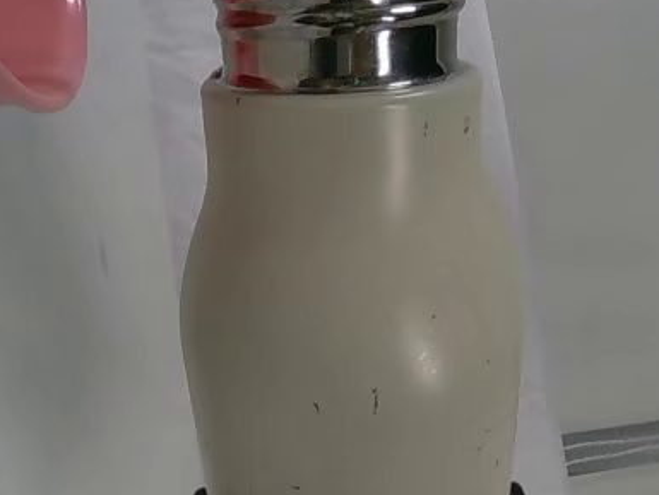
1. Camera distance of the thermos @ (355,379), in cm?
around 11.7 cm
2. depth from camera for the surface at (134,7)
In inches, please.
around 21.6 in
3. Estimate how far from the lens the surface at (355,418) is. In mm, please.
around 120 mm
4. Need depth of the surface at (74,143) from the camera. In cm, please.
around 36.9 cm
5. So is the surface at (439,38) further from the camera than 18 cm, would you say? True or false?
false
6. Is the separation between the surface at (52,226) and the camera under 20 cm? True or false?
false
